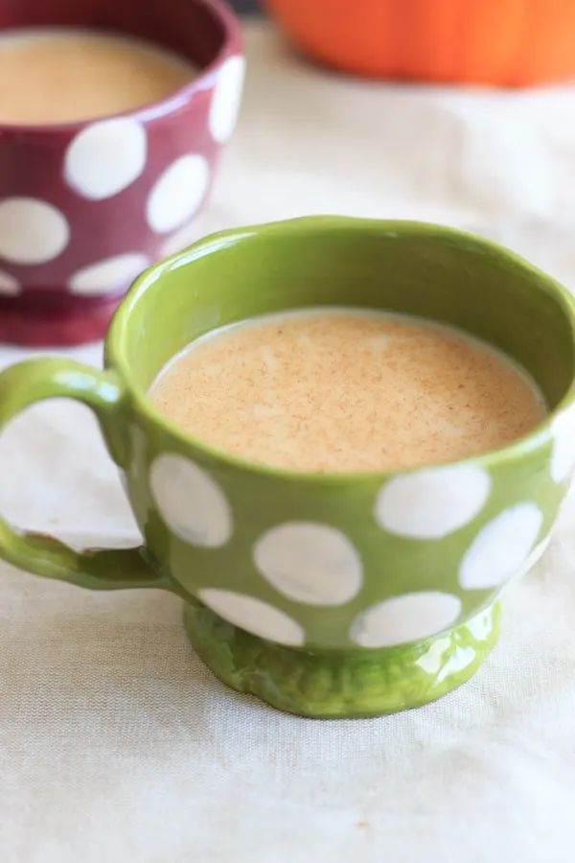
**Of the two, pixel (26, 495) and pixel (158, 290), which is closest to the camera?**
Pixel (158, 290), I think.

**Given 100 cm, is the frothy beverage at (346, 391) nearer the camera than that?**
Yes.

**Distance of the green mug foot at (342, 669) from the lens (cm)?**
43.6 cm.

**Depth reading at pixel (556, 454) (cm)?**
Pixel (556, 454) sits about 39.8 cm away.

